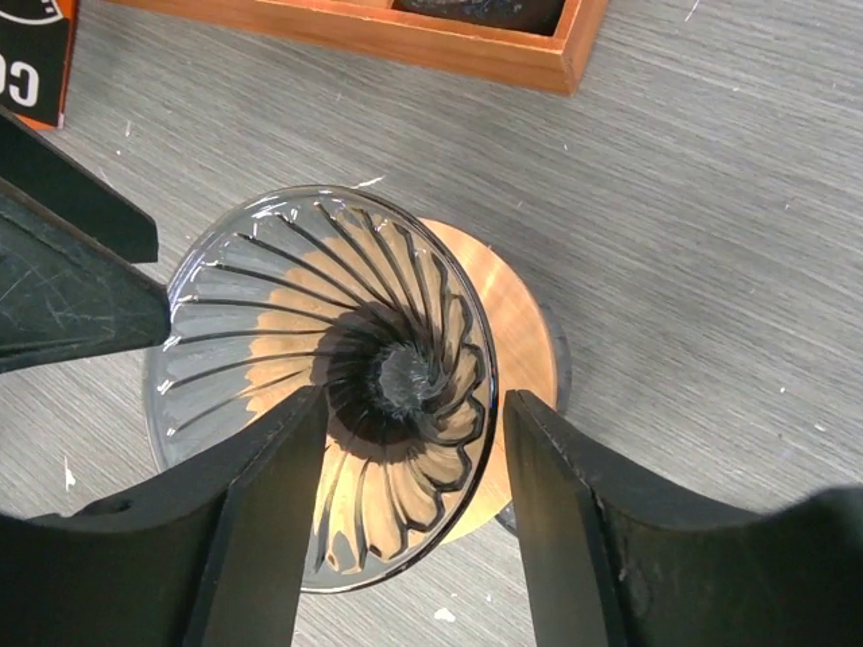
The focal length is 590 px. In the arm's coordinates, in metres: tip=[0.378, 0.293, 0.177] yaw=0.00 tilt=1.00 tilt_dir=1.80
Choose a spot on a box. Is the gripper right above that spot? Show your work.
Box: at (3, 39)
Going straight down, the gripper lands at: (451, 398)
Gap right in the image ~ -0.321 m
Gap up in the image ~ 0.227 m
Image right, in the arm's axes = (cos(yaw), sin(yaw)) = (cos(0.00), sin(0.00)) = (1.000, 0.000)
Image up, in the arm's axes = (-sin(yaw), cos(yaw)) = (0.000, 1.000)
Move = gap right * image right + gap up * image up = -0.321 * (1.000, 0.000) + 0.227 * (0.000, 1.000) = (-0.321, 0.227) m
Goal = tip + move = (0.378, 0.293) + (-0.321, 0.227) = (0.057, 0.520) m
Distance to move = sqrt((-0.321)**2 + 0.227**2) = 0.393 m
Lined up (within 0.02 m)? 0.393 >= 0.02, so no
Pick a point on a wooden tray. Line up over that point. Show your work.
Wooden tray: at (536, 61)
Going straight down, the gripper lands at: (451, 398)
Gap right in the image ~ 0.018 m
Gap up in the image ~ 0.152 m
Image right, in the arm's axes = (cos(yaw), sin(yaw)) = (cos(0.00), sin(0.00)) = (1.000, 0.000)
Image up, in the arm's axes = (-sin(yaw), cos(yaw)) = (0.000, 1.000)
Move = gap right * image right + gap up * image up = 0.018 * (1.000, 0.000) + 0.152 * (0.000, 1.000) = (0.018, 0.152) m
Goal = tip + move = (0.378, 0.293) + (0.018, 0.152) = (0.396, 0.445) m
Distance to move = sqrt(0.018**2 + 0.152**2) = 0.153 m
Lined up before the move (within 0.02 m)? 0.153 >= 0.02, so no
